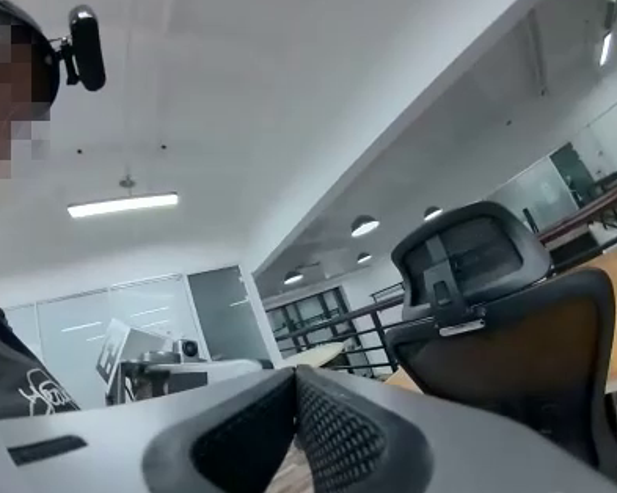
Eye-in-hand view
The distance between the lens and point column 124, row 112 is 2.09 meters.
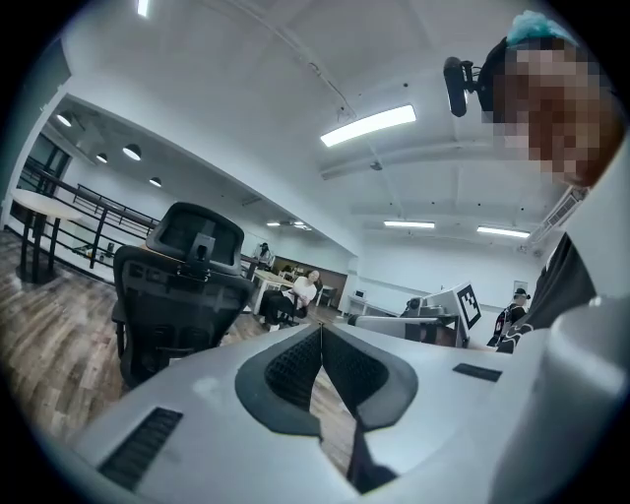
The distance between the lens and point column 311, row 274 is 2.67 meters.
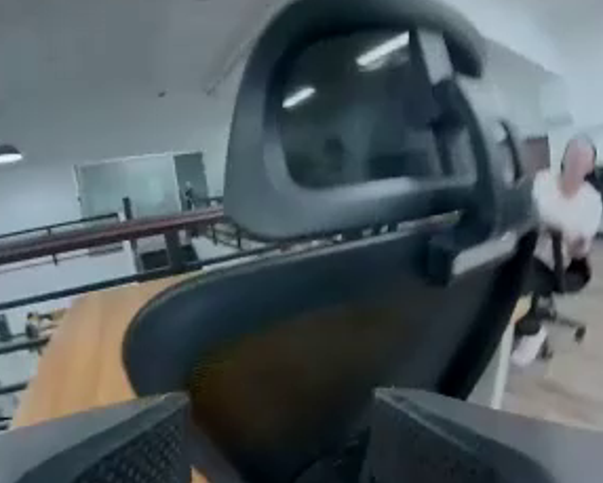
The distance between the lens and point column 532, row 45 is 2.91 meters.
